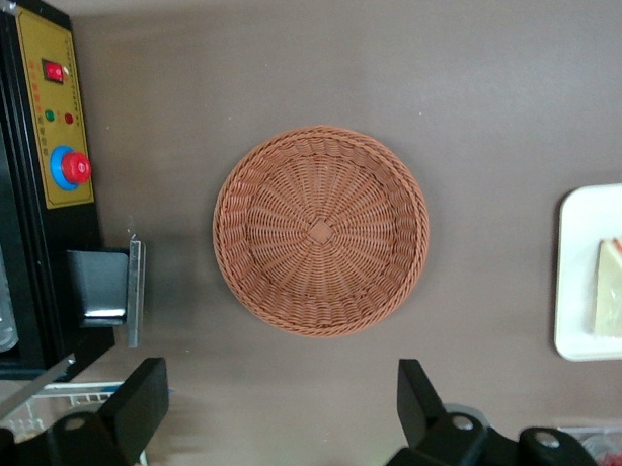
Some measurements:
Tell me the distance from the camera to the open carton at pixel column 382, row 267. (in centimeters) I can't tell, because I don't see any open carton.
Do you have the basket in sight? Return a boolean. True
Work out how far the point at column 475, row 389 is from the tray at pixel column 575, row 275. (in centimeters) Going straight from the point at column 475, row 389 to the tray at pixel column 575, row 275 covers 23.5 centimetres.
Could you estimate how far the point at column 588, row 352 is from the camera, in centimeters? The distance from the camera to the point at column 588, row 352 is 59.4 centimetres.
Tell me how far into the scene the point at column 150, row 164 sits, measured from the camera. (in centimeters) In camera coordinates, the point at column 150, row 164 has a depth of 58.6 centimetres.
